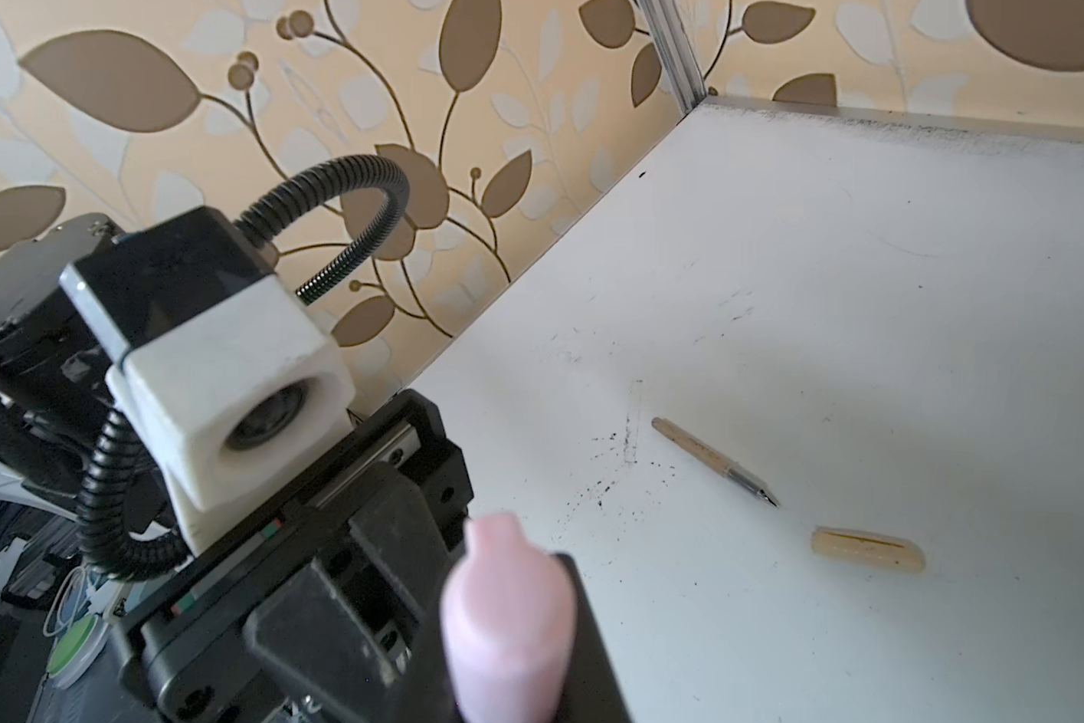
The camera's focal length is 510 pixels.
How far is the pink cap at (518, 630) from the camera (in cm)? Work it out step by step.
Actual size: about 1.6 cm
Edge pixels: (442, 630), (574, 630)
Size in the image = 574 - 442 = 132 px
Distance from the camera = focal length * actual size / size in the image = 510 * 1.6 / 132 = 6.2 cm
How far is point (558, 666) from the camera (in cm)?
6.2
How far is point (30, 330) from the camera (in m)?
0.149
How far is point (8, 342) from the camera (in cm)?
14.8
